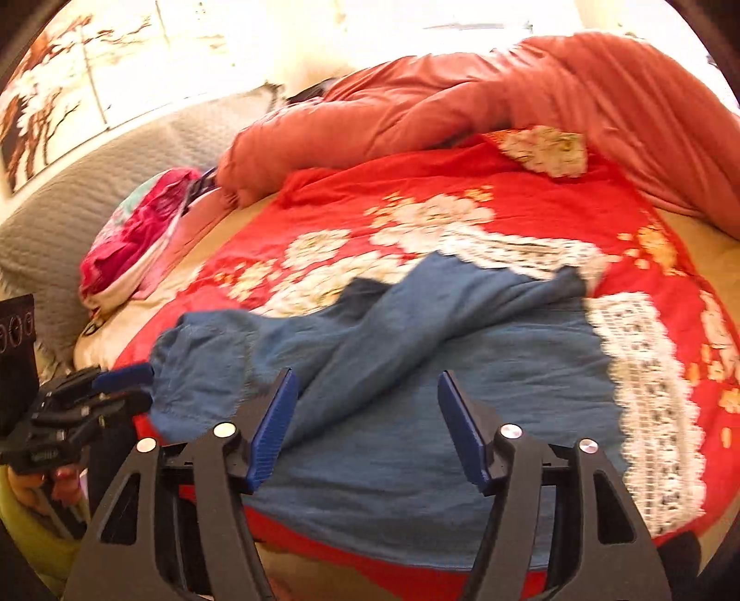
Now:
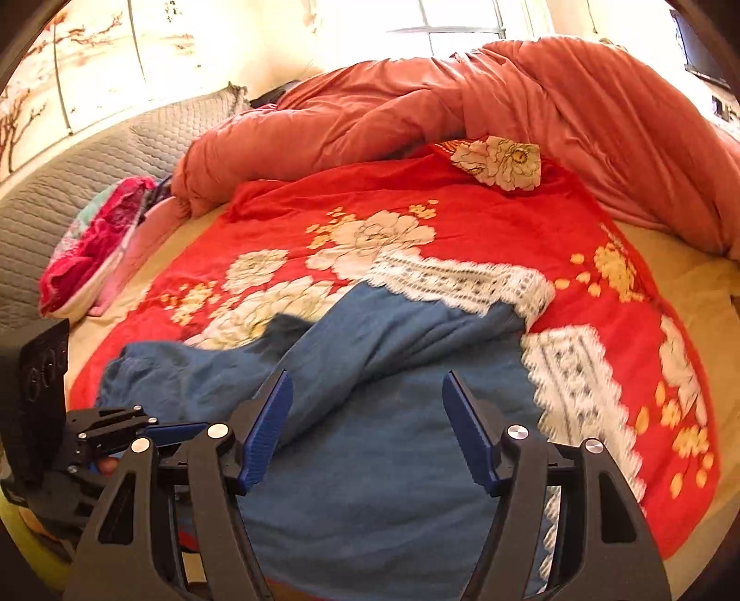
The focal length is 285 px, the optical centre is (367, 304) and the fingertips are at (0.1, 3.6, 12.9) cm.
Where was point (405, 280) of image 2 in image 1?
[473, 251]
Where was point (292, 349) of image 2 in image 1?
[376, 307]
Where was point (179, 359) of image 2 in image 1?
[246, 325]
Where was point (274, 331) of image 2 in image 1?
[350, 296]
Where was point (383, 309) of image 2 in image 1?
[458, 274]
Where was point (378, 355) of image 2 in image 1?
[461, 312]
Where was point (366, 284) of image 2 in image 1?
[438, 253]
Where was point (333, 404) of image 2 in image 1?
[422, 356]
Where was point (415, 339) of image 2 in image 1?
[492, 298]
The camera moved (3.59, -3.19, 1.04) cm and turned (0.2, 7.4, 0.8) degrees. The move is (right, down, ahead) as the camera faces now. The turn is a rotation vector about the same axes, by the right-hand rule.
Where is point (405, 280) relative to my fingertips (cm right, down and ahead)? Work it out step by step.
Match in image 1: (473, 251)
Lens distortion: too large to triangulate
Estimated depth ~ 28.5 cm
Right of the camera = (x - centre x) * depth / focal length = (405 - 367) * 28.5 / 285 = 3.8 cm
Down from the camera = (y - centre y) * depth / focal length = (280 - 304) * 28.5 / 285 = -2.4 cm
Offset = (right, down, depth) - fingertips = (3.8, -2.4, 28.5) - (0.1, 3.6, 12.9) = (3.7, -6.0, 15.6) cm
Is that point where the fingertips would close? no
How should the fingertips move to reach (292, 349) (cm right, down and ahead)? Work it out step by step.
Match in image 1: (376, 307)
Lens distortion: small
Without the rotation = (376, 307) rotated by (-0.2, -7.4, -0.8) degrees = (339, 308)
Parallax in x = 339 - 292 = 47 px
Pixels from centre = 339 - 367 = -28 px
Depth = (focal length * move right - pixels from centre * move ahead) / parallax = (285 * 3.59 - (-28) * 1.04) / 47 = (1023.15 - (-29.12)) / 47 = 1052.27 / 47 = 22.4 cm
Right of the camera ~ -6.0 cm
Down from the camera ~ 3.7 cm
Offset = (right, down, depth) - fingertips = (-6.0, 3.7, 22.4) - (0.1, 3.6, 12.9) = (-6.1, 0.1, 9.5) cm
Is that point where the fingertips would close? no
